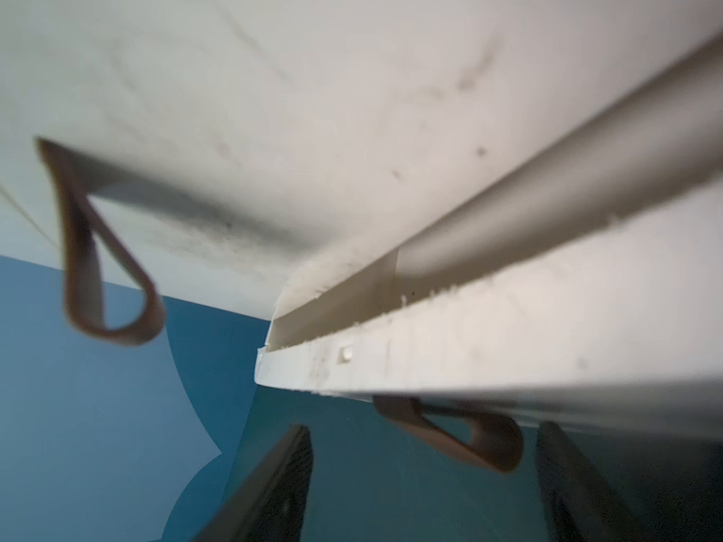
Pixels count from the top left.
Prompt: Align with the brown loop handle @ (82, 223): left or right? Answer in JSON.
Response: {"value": "left"}

